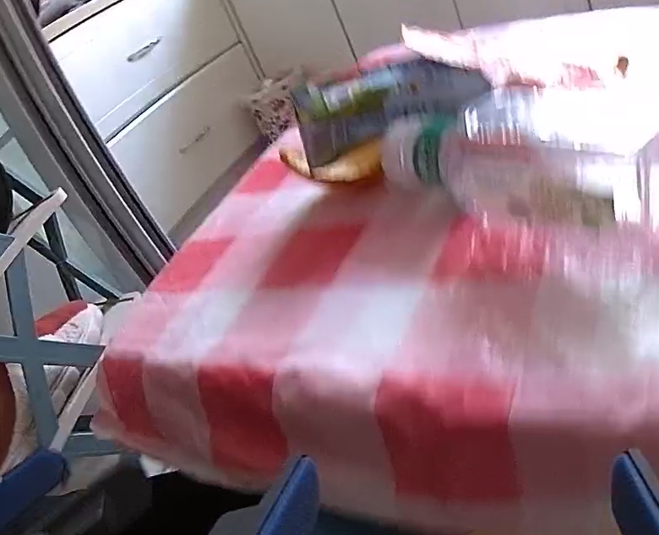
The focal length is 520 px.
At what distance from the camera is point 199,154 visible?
5.092 ft

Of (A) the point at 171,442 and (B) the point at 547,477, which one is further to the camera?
(A) the point at 171,442

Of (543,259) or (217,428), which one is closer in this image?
(543,259)

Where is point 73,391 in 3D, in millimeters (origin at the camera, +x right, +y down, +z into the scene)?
(-295, 124, 522)

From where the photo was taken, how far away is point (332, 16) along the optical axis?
58.45 inches

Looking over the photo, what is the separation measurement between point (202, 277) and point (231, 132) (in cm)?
140.8

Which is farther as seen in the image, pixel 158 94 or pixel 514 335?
pixel 158 94

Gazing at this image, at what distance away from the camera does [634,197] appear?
0.174m

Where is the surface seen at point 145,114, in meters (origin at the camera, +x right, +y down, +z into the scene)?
(-0.541, -0.437, 1.382)

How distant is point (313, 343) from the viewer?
23.8cm

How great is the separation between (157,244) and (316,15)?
1.085 metres

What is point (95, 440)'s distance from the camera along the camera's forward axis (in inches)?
20.16

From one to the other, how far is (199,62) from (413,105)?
4.680ft

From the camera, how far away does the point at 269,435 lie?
23.5 centimetres

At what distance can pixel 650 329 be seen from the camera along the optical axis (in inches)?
6.27

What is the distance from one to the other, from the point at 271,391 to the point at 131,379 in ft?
0.399

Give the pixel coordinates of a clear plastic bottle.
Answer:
(525, 172)

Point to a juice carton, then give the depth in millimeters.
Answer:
[373, 105], 304 millimeters

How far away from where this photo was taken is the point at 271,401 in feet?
0.751
